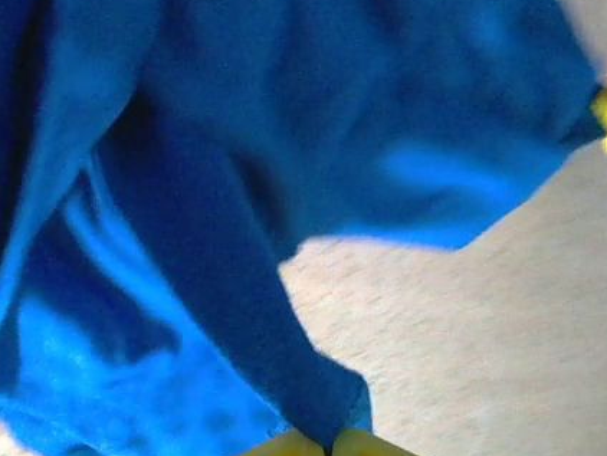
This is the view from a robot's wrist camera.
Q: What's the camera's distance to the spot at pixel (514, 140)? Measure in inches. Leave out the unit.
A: 12.5
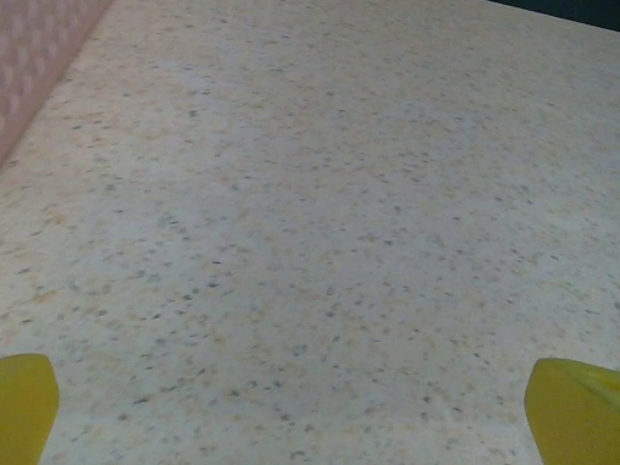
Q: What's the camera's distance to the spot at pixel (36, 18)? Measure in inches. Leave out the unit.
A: 7.8
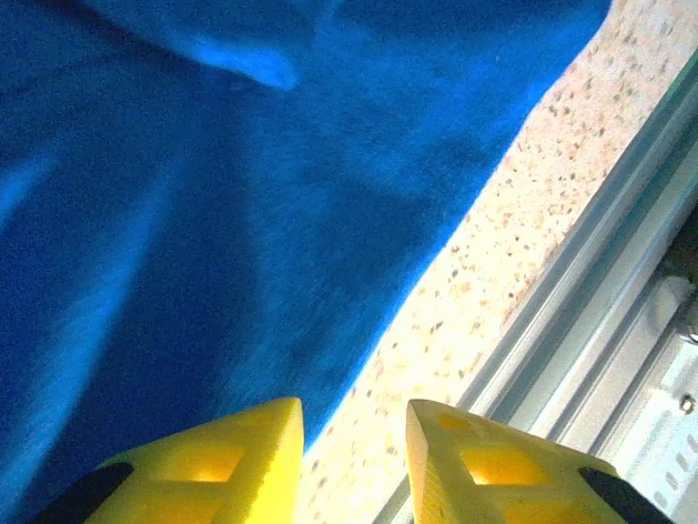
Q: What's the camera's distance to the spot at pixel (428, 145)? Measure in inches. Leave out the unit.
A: 4.4
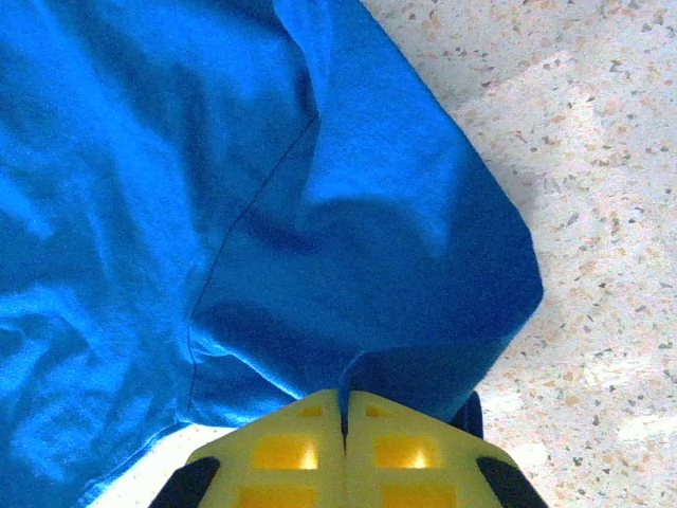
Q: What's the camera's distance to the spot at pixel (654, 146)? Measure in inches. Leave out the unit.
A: 5.0
